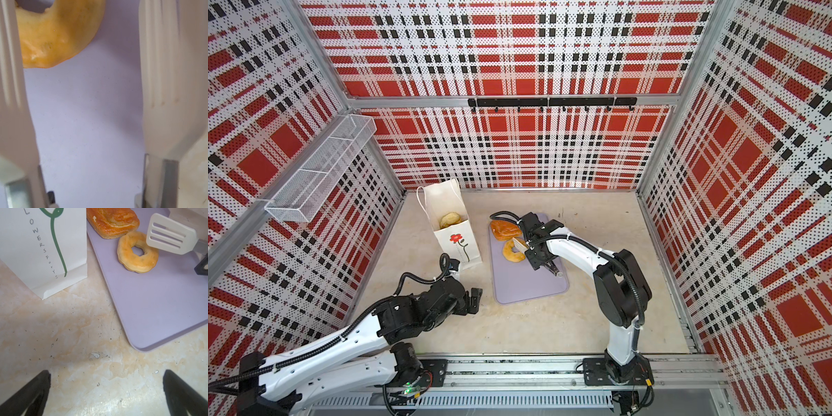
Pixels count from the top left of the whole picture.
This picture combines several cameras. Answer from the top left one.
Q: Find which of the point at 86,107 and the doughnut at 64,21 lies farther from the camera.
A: The point at 86,107 is further away.
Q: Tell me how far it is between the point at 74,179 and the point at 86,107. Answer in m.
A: I'd say 0.069 meters.
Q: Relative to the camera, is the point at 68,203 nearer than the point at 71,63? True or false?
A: false
